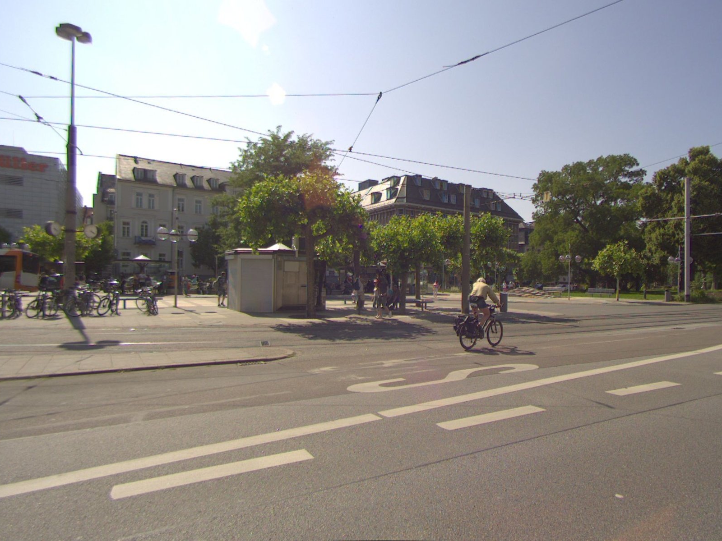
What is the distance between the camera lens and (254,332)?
13935 millimetres

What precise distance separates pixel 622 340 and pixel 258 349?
972 centimetres

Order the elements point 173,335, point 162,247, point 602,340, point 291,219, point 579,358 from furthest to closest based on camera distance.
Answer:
point 162,247, point 291,219, point 173,335, point 602,340, point 579,358

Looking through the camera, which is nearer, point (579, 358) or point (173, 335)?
point (579, 358)

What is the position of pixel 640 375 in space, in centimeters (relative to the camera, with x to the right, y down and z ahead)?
(462, 168, 708)

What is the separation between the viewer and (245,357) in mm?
9445

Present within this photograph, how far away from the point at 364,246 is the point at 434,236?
3736 millimetres

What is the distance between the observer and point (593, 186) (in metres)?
66.8

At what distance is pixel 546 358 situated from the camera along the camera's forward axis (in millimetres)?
8965

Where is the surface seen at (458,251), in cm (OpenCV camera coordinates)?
(518, -98, 2327)

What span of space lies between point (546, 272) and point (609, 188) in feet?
47.4

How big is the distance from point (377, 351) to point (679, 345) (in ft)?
25.1

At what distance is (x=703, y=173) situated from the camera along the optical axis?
4384 cm

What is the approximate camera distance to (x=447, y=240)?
2196cm

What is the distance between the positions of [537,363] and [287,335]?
299 inches

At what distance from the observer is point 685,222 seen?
42.7 meters

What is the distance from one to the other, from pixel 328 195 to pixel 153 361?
10.4 meters

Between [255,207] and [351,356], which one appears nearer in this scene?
[351,356]

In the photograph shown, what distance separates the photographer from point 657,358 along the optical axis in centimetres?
876

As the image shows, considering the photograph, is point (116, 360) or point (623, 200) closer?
point (116, 360)

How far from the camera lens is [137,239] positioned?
2438 inches

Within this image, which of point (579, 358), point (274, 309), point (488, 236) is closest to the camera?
point (579, 358)

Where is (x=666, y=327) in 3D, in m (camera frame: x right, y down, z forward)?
(10.67, 1.93, 14.91)
